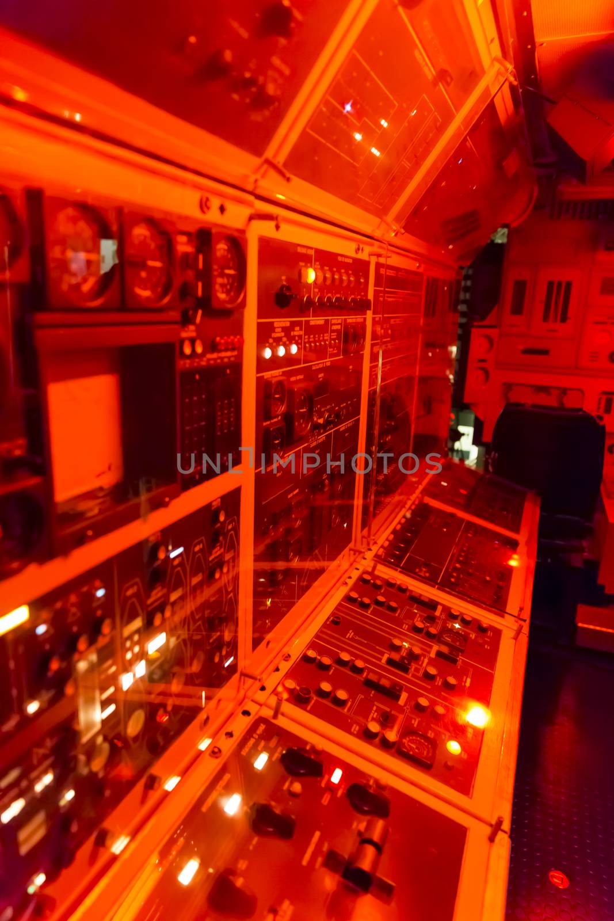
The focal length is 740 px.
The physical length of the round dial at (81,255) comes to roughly 7.5cm.
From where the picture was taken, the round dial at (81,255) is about 54.9cm away.
